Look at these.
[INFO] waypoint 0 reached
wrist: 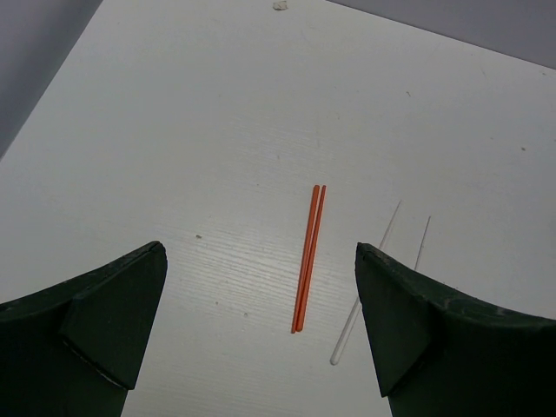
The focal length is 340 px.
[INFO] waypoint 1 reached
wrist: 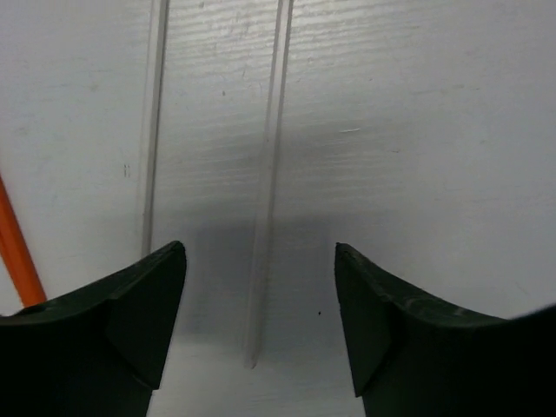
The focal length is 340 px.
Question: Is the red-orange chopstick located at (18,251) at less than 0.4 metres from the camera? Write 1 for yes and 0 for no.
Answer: 1

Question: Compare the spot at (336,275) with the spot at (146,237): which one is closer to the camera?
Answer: spot at (336,275)

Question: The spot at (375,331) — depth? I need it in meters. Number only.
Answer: 0.090

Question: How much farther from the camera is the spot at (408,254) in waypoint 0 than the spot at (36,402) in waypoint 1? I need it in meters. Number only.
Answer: 0.375

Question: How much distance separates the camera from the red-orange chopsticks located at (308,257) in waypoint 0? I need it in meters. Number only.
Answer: 0.413

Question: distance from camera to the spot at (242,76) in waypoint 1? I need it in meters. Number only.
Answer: 0.144

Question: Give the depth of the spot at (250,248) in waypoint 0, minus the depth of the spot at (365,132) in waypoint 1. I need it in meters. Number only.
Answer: 0.255

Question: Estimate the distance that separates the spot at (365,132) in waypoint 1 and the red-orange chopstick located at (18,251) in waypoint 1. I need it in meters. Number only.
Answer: 0.178

